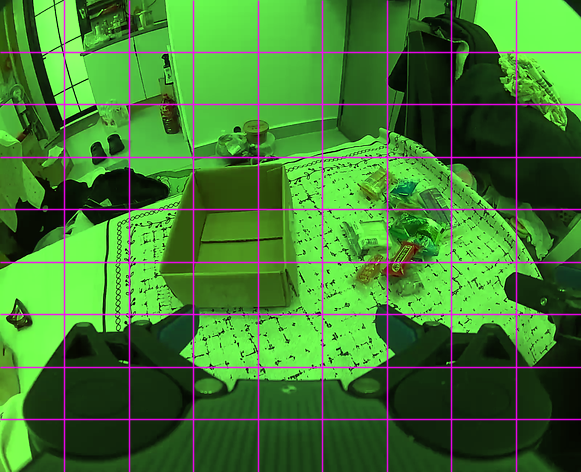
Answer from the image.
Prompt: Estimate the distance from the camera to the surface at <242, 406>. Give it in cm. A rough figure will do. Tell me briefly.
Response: Approximately 5 centimeters.

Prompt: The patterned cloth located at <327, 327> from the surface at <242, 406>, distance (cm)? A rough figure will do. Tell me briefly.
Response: Estimated: 30 centimeters.

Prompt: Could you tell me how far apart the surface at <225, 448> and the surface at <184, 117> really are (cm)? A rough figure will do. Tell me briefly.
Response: About 150 centimeters apart.

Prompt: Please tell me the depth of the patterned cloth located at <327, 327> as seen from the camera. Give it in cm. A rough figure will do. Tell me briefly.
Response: Around 34 centimeters.

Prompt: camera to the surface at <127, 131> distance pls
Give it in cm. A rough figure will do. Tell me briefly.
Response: Roughly 174 centimeters.

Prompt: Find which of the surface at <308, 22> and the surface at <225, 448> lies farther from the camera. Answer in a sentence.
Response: The surface at <308, 22> is the more distant one.

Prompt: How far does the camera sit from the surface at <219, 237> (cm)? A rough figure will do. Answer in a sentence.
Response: Its depth is about 45 centimeters.

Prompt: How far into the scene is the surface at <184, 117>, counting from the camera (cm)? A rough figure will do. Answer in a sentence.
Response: The depth is 125 centimeters.

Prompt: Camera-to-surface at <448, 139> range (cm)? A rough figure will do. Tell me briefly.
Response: Estimated at 49 centimeters.

